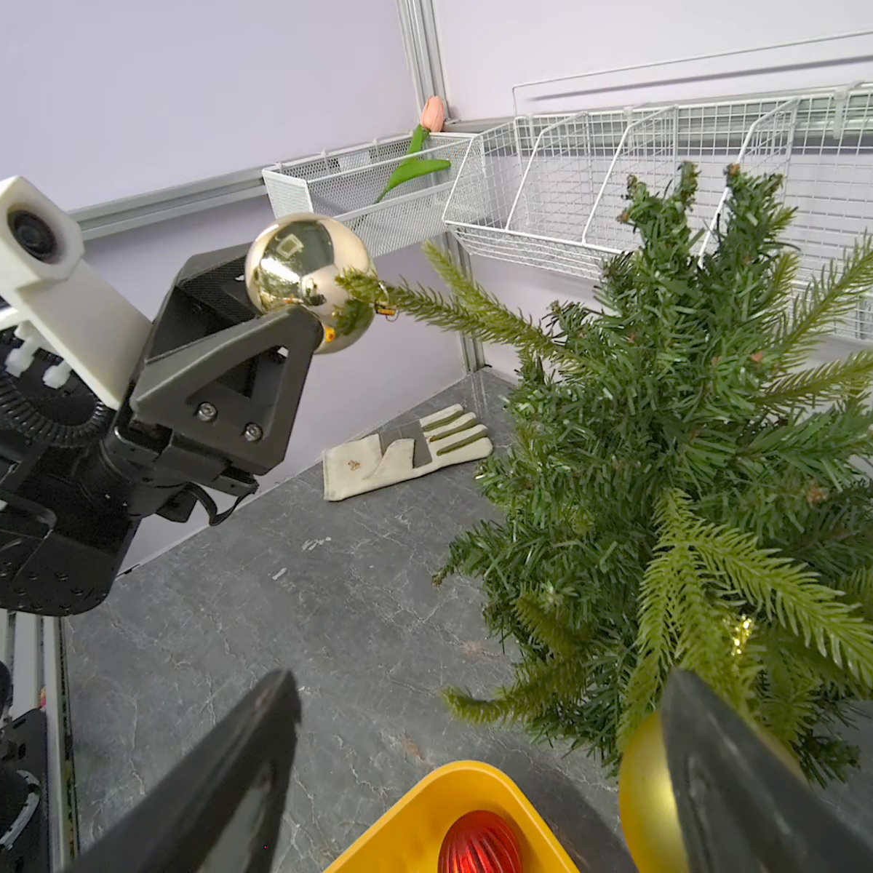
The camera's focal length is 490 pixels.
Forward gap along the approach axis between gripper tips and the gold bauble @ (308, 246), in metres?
around 0.142 m
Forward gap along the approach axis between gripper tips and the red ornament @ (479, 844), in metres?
around 0.111 m
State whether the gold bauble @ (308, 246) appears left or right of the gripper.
left
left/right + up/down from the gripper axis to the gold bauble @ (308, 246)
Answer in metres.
0.068 m to the left; 0.060 m up
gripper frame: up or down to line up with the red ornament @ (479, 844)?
down
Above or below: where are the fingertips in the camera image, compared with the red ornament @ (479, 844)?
above
